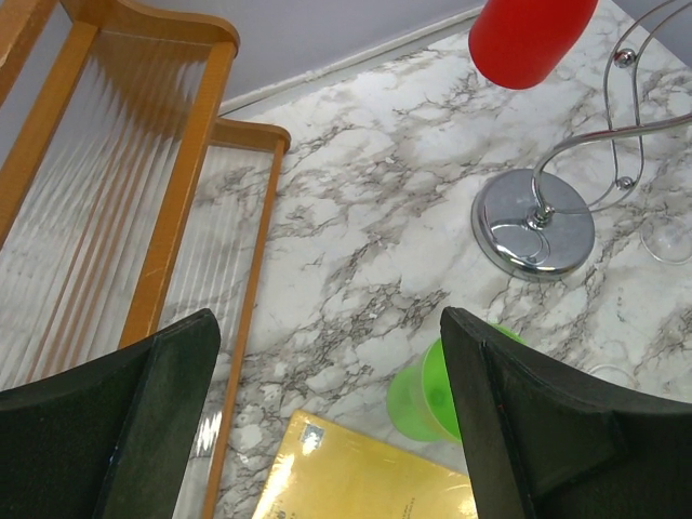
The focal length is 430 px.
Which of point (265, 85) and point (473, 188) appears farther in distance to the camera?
point (265, 85)

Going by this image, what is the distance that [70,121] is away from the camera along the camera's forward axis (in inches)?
17.59

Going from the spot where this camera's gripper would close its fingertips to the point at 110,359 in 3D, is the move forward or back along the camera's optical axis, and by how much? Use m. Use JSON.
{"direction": "back", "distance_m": 0.053}

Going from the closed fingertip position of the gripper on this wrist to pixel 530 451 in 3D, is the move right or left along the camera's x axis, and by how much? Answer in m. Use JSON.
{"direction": "right", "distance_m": 0.041}

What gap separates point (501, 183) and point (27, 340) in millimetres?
548

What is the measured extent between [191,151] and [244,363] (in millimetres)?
214

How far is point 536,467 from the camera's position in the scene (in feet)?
0.252

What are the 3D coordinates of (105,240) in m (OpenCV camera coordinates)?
(-0.272, -0.027, 0.468)

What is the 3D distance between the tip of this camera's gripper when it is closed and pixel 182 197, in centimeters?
22.0

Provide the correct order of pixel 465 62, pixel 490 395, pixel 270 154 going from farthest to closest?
pixel 465 62
pixel 270 154
pixel 490 395

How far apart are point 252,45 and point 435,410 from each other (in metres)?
0.471

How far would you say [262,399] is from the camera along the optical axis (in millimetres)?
420

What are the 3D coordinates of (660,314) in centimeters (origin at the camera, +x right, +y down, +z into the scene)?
(36.0, 5.7, 48.7)

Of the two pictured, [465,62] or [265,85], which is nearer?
[265,85]

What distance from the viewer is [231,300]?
0.455 m

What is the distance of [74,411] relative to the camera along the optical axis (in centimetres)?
7.1

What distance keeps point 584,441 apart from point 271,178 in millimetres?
457

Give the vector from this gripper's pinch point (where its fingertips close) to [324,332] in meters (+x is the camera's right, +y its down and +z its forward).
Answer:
(-0.019, 0.053, 0.301)

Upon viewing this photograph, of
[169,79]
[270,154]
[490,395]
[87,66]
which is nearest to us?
[490,395]

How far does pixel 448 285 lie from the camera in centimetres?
48.1

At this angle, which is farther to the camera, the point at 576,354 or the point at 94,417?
the point at 576,354

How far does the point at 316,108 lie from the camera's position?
565 millimetres

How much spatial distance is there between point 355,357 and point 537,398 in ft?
1.228

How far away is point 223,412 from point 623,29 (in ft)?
2.650

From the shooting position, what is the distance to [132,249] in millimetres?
468

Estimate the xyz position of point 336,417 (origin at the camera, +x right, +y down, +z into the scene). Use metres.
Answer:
(-0.013, 0.151, 0.418)

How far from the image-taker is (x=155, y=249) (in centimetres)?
30.3
